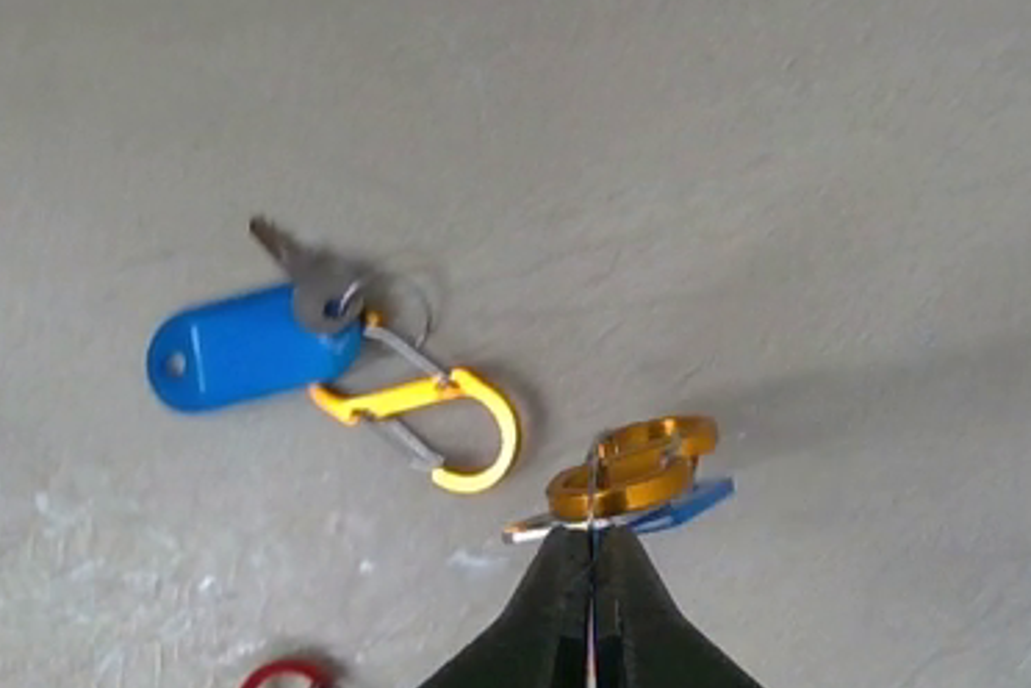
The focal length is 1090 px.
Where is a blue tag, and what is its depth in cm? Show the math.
Pixel: (234, 350)
Endpoints: (241, 295), (265, 395)
Size in pixels = √((265 - 241)² + (395 - 295)²) = 103 px
True size ≈ 2.1 cm
Distance from the camera = focal length × true size / size in pixels = 1090 × 2.1 / 103 = 22.2 cm
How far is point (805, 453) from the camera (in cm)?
21.4
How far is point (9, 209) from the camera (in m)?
0.230
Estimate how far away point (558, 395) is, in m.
0.219
